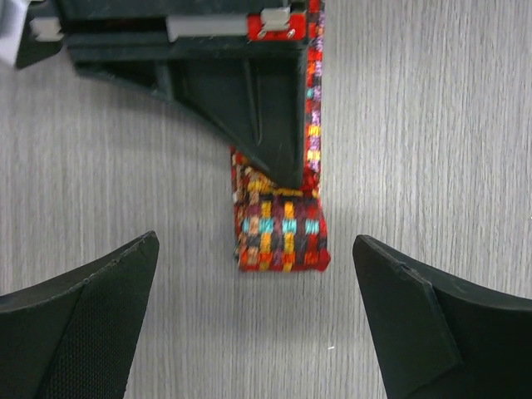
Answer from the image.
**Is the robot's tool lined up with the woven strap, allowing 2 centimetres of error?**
yes

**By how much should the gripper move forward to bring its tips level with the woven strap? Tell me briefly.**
Something like 1.1 centimetres.

